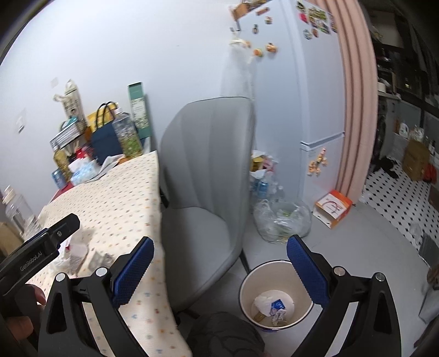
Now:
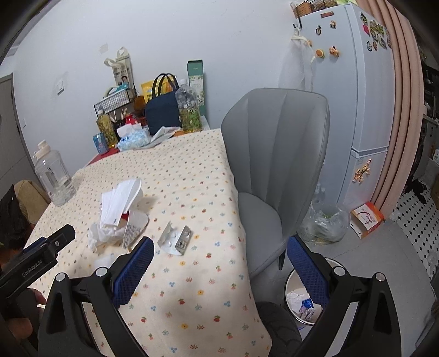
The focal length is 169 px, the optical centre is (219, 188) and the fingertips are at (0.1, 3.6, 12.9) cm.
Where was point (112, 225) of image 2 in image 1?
[60, 257]
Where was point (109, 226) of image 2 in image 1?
[59, 258]
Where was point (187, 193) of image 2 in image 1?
[116, 222]
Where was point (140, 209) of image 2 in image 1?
[83, 241]
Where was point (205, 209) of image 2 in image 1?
[126, 237]
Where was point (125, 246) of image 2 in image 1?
[72, 273]
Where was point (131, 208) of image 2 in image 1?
[72, 242]
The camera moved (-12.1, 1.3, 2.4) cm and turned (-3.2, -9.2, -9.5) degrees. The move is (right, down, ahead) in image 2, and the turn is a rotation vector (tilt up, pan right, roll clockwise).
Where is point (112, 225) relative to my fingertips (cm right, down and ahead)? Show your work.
Match in image 1: (60, 257)
Lens distortion: too large to triangulate
Estimated depth: about 22.3 cm
Right of the camera: about -16.9 cm
Down from the camera: about 5.9 cm
Offset = (right, down, depth) - fingertips = (-16.9, 5.9, 22.3) - (0.1, 3.6, 12.9) = (-17.0, 2.3, 9.4) cm
Between the fingers? no
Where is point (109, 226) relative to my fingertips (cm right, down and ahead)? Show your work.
Match in image 1: (59, 258)
Lens distortion: too large to triangulate
Estimated depth: about 22.5 cm
Right of the camera: about -17.6 cm
Down from the camera: about 6.1 cm
Offset = (right, down, depth) - fingertips = (-17.6, 6.1, 22.5) - (0.1, 3.6, 12.9) = (-17.7, 2.5, 9.6) cm
Between the fingers? no
